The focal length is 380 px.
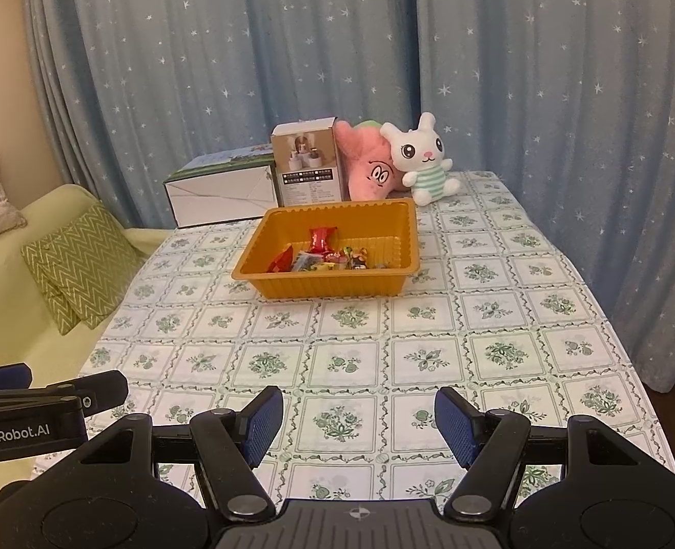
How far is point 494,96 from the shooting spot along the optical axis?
2.730ft

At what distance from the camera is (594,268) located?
0.957 meters

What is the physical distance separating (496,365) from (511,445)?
0.382 m

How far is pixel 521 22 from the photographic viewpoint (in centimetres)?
70.9

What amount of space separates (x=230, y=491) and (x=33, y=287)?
1.532 m

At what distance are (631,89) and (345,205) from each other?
31.07 inches

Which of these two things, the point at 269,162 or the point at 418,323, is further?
the point at 269,162

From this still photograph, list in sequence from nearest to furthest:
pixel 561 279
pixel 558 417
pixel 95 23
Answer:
pixel 558 417 < pixel 561 279 < pixel 95 23

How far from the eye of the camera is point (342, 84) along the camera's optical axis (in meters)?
0.954

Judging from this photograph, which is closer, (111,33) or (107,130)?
(111,33)

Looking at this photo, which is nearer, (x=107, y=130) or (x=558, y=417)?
(x=558, y=417)

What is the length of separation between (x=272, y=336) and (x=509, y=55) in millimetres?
852

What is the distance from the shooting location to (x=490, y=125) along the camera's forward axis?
0.874m

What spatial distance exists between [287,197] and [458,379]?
1.872 feet

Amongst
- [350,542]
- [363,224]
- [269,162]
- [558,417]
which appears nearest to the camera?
[350,542]

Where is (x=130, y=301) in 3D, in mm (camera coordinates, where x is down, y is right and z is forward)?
(44, -393, 650)

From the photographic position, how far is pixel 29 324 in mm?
1072

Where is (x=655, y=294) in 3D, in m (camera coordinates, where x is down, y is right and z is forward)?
(0.045, 1.049, 0.948)

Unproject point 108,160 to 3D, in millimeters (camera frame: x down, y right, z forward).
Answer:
(-494, -971, 1366)

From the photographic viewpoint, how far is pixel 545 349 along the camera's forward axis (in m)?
0.421

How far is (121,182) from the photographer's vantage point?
4.717 feet

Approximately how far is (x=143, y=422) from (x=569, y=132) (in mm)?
1059

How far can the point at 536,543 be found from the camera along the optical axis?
1.59 inches
